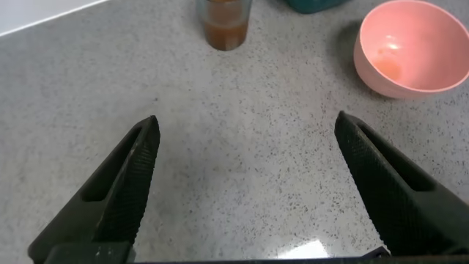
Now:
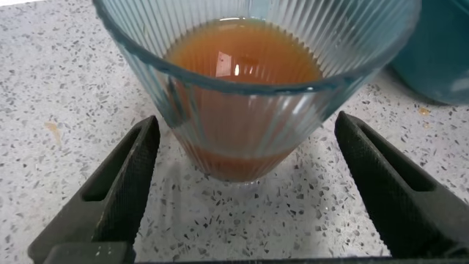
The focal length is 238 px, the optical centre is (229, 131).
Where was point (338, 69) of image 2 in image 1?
[251, 0]
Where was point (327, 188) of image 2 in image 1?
[262, 48]
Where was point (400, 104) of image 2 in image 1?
[293, 15]
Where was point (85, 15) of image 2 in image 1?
out of view
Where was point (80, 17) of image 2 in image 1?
out of view
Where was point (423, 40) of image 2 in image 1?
out of view
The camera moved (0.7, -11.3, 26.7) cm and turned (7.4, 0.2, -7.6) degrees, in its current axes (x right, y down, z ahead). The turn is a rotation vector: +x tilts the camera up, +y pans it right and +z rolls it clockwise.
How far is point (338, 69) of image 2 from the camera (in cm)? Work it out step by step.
In image 1: (251, 0)
Lens distortion: small
With the camera's turn undone = (251, 0) rotated by (-7.4, -0.2, 7.6) degrees = (263, 41)
Shift in x = 263 - 338 = -75 px
Pixels from centre = 263 - 229 = 34 px
Depth = (focal length * move right - pixels from centre * move ahead) / shift = (238 * 0.7 - 34 * 26.7) / (-75) = (166.6 - 907.8) / (-75) = -741.2 / (-75) = 9.9 cm
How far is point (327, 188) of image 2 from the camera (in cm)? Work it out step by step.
In image 1: (262, 48)
Lens distortion: small
With the camera's turn undone = (262, 48) rotated by (-7.4, -0.2, 7.6) degrees = (268, 86)
Shift in y = 86 - 188 = -102 px
Pixels from centre = 86 - 131 = -45 px
Depth = (focal length * move down - pixels from centre * move ahead) / shift = (238 * (-11.3) - (-45) * 26.7) / (-102) = (-2689.4 - (-1201.5)) / (-102) = -1487.9 / (-102) = 14.6 cm
